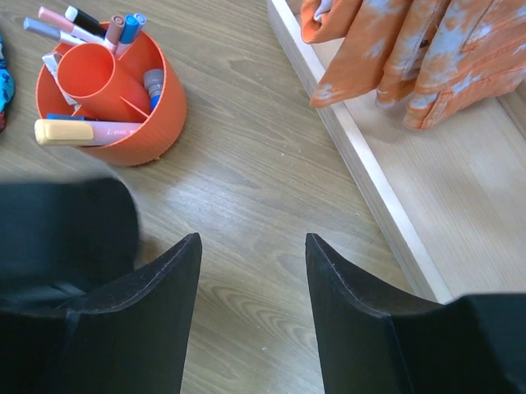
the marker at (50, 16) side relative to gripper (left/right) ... left
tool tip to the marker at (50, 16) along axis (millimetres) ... 275
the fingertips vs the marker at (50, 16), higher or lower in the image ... lower
